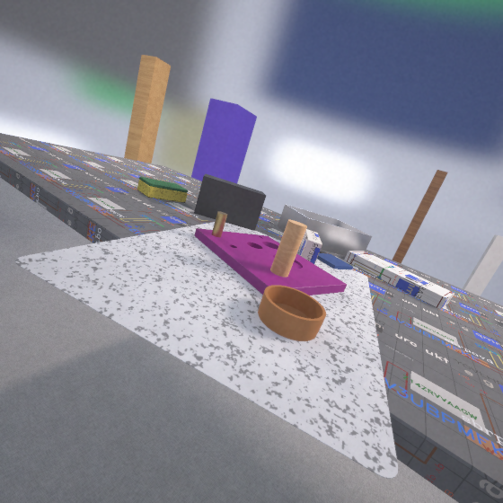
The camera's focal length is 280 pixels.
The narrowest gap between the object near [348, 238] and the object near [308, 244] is 0.023 metres.
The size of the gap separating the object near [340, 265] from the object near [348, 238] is 0.044 metres.
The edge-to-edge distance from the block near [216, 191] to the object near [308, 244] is 0.100 metres.
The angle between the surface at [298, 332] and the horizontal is 88°.
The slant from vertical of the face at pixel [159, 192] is 1°.
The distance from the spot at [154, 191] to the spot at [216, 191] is 0.134 metres.
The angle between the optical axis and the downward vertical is 73°.
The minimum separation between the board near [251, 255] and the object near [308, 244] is 0.011 metres.
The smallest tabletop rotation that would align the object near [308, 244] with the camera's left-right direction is 81°.
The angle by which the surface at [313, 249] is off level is 90°.
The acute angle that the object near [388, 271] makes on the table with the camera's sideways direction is 47°.
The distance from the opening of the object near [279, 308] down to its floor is 0.019 metres.
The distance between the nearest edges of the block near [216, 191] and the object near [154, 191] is 0.034 metres.
